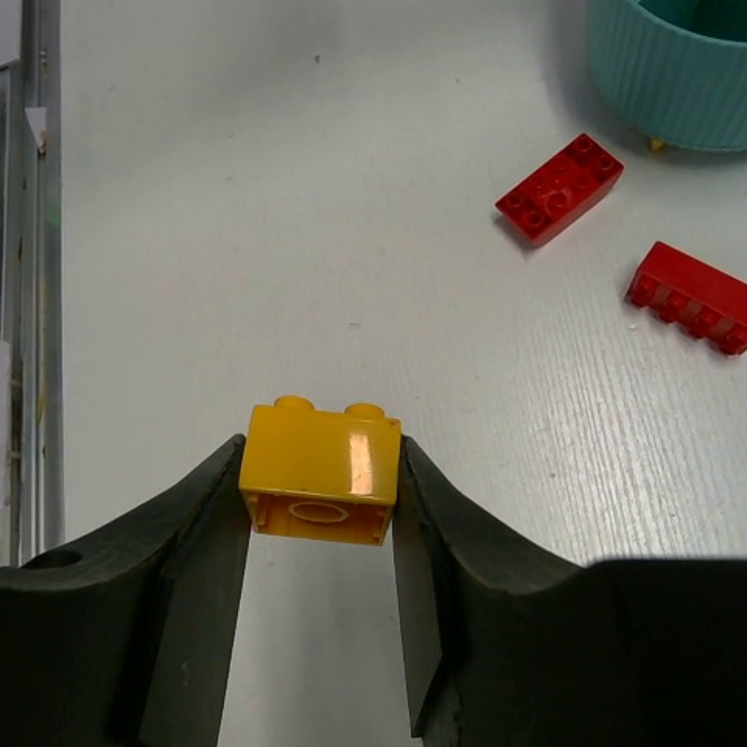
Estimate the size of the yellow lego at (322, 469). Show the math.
Physical size: about 3.1 cm
Opposite edges: (242, 462), (396, 476)
Size in pixels = sqrt((396 - 242)^2 + (476 - 462)^2) = 155 px
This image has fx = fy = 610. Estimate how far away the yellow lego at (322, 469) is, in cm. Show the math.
Distance = focal length * physical size / size in pixels = 610 * 3.1 / 155 = 12.2 cm
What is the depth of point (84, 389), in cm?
40.1
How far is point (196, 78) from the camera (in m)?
0.445
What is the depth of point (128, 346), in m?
0.401
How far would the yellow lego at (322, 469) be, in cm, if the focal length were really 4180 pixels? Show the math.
Distance = focal length * physical size / size in pixels = 4180 * 3.1 / 155 = 83.6 cm
